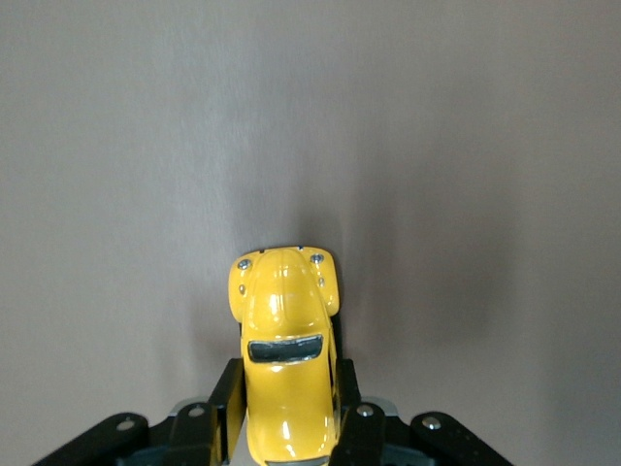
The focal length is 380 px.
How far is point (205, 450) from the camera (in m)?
0.092
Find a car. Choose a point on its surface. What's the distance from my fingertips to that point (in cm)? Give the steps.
Where the fingertips would meet: at (289, 379), depth ~ 16.4 cm
Car: at (284, 311), depth ~ 14.6 cm
Ahead = object depth - fingertip depth = 14.6 - 16.4 = -1.8 cm
Right of the fingertips ~ -0.1 cm
Down from the fingertips ~ -3.4 cm
Distance = sqrt(ahead**2 + right**2 + down**2) = sqrt((-1.8)**2 + (-0.1)**2 + (-3.4)**2) = 3.8 cm
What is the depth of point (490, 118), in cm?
17.0
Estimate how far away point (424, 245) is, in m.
0.174
